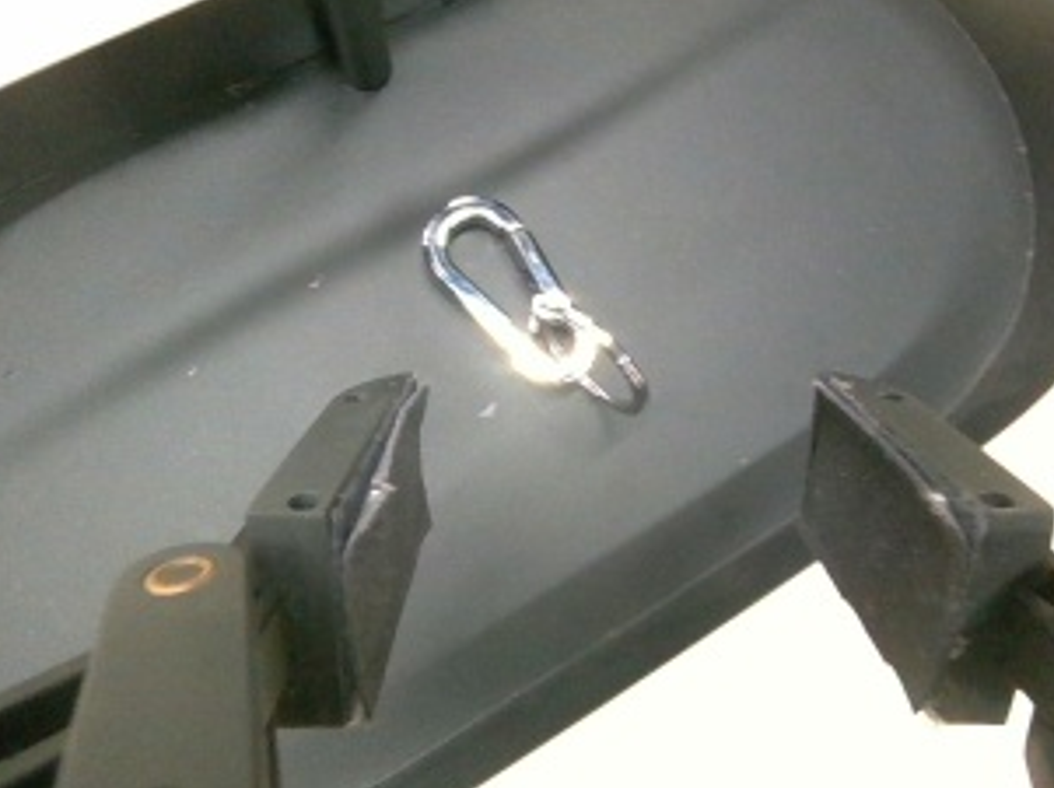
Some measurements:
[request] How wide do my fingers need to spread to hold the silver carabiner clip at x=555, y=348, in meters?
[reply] about 0.020 meters
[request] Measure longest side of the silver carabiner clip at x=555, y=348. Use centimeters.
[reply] about 6.1 centimeters
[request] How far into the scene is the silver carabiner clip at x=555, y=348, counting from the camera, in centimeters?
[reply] about 17.5 centimeters
